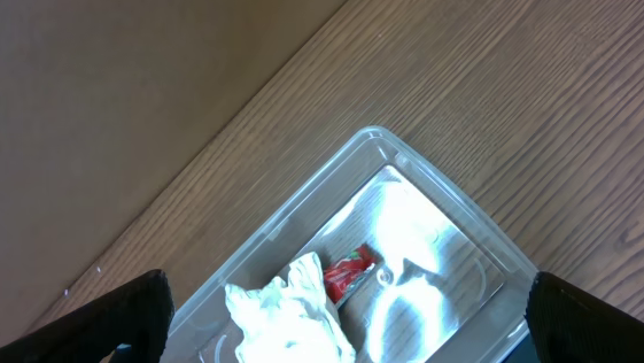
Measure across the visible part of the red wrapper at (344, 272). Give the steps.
Actual size ≈ 6.0 cm
Endpoints: (327, 292), (367, 247)
Size in the image = sqrt((367 - 327)^2 + (292 - 247)^2) = 60 px
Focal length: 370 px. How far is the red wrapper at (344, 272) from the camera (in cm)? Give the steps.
Depth = focal length * actual size / size in the image = 370 * 6.0 / 60 = 37.0 cm
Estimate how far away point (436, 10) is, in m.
0.411
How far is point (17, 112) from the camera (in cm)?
26.7
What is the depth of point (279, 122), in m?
0.432
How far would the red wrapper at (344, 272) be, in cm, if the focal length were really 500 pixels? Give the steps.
Depth = focal length * actual size / size in the image = 500 * 6.0 / 60 = 50.0 cm
